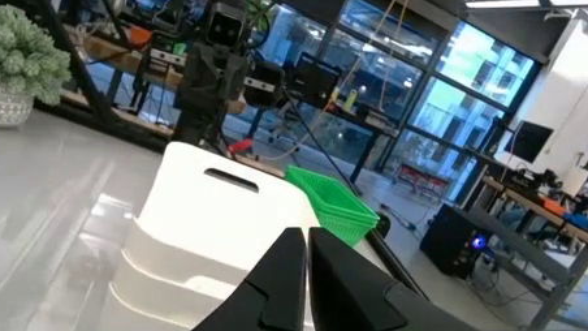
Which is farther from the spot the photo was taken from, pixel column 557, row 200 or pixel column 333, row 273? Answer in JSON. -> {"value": "pixel column 557, row 200"}
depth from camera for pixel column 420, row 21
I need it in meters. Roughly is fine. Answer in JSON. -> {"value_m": 4.5}
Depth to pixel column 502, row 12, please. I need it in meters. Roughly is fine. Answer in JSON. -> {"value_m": 4.6}
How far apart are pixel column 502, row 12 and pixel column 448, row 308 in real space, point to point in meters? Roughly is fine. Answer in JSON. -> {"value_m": 3.3}
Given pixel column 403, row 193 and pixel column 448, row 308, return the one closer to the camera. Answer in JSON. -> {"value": "pixel column 448, row 308"}
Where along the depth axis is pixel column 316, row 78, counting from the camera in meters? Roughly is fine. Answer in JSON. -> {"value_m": 4.2}
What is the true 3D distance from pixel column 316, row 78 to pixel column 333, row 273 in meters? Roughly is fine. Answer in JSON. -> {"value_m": 4.2}
